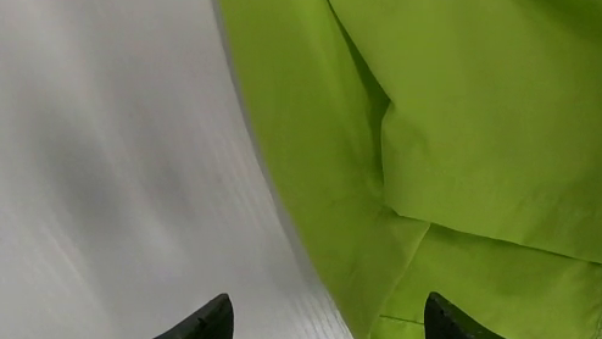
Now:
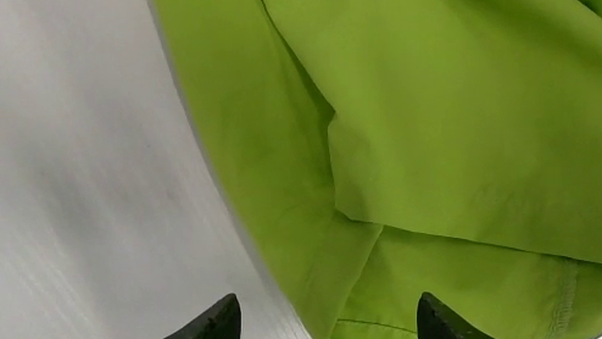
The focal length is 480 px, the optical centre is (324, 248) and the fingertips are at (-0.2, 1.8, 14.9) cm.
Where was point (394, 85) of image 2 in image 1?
[452, 81]
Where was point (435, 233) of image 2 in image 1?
[482, 234]
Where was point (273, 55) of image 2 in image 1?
[330, 42]
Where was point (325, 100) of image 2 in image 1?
[382, 90]
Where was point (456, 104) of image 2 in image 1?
[514, 103]
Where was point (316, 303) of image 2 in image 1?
[358, 297]
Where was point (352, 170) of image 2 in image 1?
[405, 165]
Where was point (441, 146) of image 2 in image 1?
[496, 146]
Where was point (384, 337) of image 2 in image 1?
[419, 335]
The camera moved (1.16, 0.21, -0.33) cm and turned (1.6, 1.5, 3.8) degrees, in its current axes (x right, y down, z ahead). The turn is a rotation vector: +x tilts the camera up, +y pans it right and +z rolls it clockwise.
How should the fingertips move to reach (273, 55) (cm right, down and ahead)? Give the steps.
Same point in image 1: (330, 42)
Lens distortion: small
Corrected for the turn = (330, 42) rotated by (-1.6, -1.5, -3.8) degrees = (304, 58)
Disparity in x = 304 − 273 = 31 px
Pixels from centre = 304 − 324 = -20 px
Depth = (focal length × move right − pixels from centre × move ahead) / disparity = (480 × 1.16 − (-20) × (-0.33)) / 31 = (556.8 − 6.6) / 31 = 550.2 / 31 = 17.7 cm
Right of the camera = (x − centre x) × depth / focal length = (273 − 324) × 17.7 / 480 = -1.9 cm
Down from the camera = (y − centre y) × depth / focal length = (55 − 248) × 17.7 / 480 = -7.1 cm
From the fingertips = (right, down, depth) − fingertips = (-1.9, -7.1, 17.7) − (-0.2, 1.8, 14.9) = (-1.7, -8.9, 2.8) cm
Is that point where the fingertips would close? no
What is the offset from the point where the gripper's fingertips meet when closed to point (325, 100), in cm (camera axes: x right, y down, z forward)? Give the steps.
Same point in image 1: (382, 90)
Lens distortion: small
Corrected for the turn = (382, 90) rotated by (-1.6, -1.5, -3.8) degrees = (359, 102)
Disparity in x = 359 − 325 = 34 px
Pixels from centre = 359 − 324 = 35 px
Depth = (focal length × move right − pixels from centre × move ahead) / disparity = (480 × 1.16 − 35 × (-0.33)) / 34 = (556.8 − (-11.55)) / 34 = 568.35 / 34 = 16.7 cm
Right of the camera = (x − centre x) × depth / focal length = (325 − 324) × 16.7 / 480 = 0.0 cm
Down from the camera = (y − centre y) × depth / focal length = (100 − 248) × 16.7 / 480 = -5.1 cm
From the fingertips = (right, down, depth) − fingertips = (0.0, -5.1, 16.7) − (-0.2, 1.8, 14.9) = (0.2, -6.9, 1.8) cm
Is that point where the fingertips would close? no
